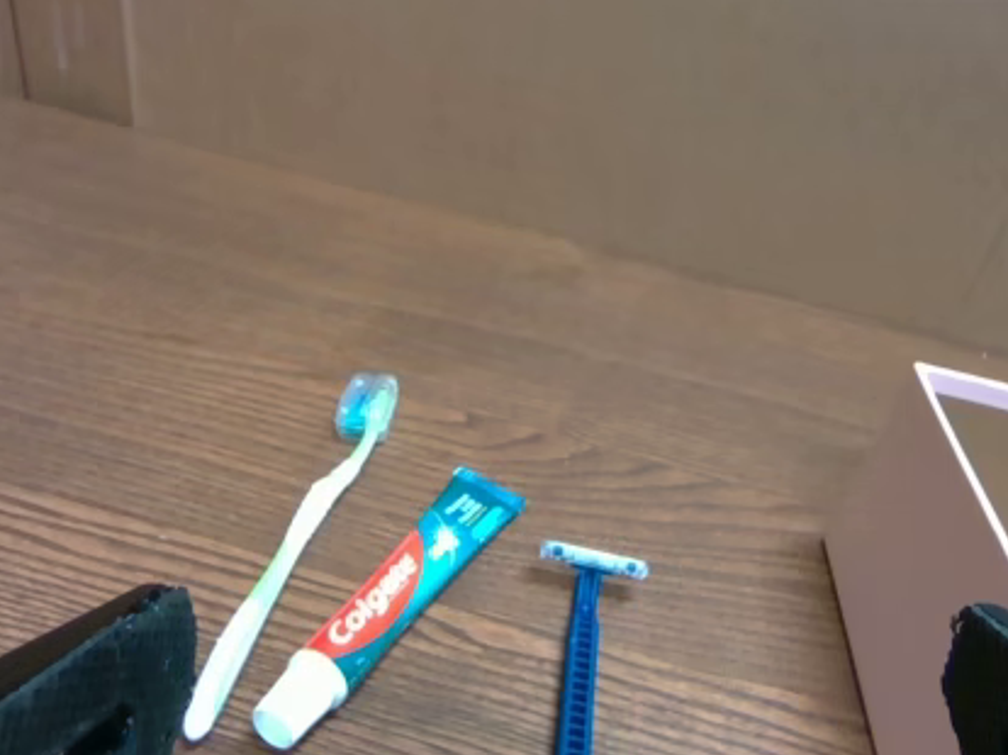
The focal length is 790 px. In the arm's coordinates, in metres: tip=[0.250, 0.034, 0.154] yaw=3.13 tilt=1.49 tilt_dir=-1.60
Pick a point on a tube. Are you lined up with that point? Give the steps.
Tube: at (476, 507)
Where the gripper would land if it went straight down: below the picture
Gap right in the picture ≈ -0.003 m
Gap up in the picture ≈ 0.192 m
Picture right, in the arm's axes = (cos(yaw), sin(yaw)) = (cos(3.13), sin(3.13)) = (-1.000, 0.012)
Picture up, in the arm's axes = (-sin(yaw), cos(yaw)) = (-0.012, -1.000)
Move = gap right × picture right + gap up × picture up = -0.003 × (-1.000, 0.012) + 0.192 × (-0.012, -1.000) = (0.001, -0.192) m
Goal = tip + move = (0.250, 0.034) + (0.001, -0.192) = (0.251, -0.158) m
Length of the move = √(0.001² + (-0.192)²) = 0.192 m
Lined up (within 0.02 m)? 0.192 ≥ 0.02, so no
